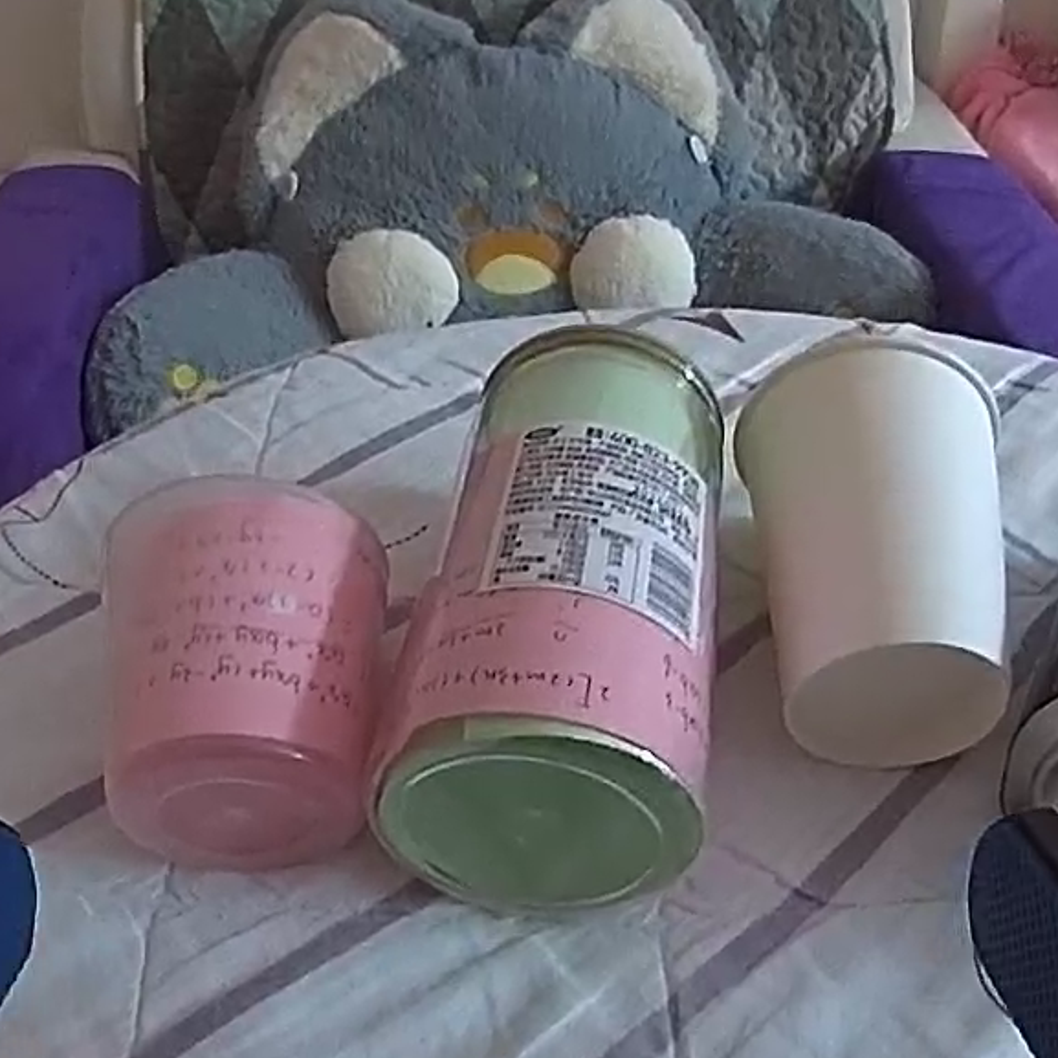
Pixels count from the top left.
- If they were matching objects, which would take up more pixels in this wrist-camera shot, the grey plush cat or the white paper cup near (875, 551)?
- the white paper cup
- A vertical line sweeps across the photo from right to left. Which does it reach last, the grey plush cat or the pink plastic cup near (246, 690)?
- the pink plastic cup
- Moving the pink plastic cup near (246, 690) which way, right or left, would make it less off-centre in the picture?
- right
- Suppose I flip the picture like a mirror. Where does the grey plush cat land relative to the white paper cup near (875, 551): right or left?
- right
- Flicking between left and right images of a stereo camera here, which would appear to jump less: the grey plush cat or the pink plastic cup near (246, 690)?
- the grey plush cat
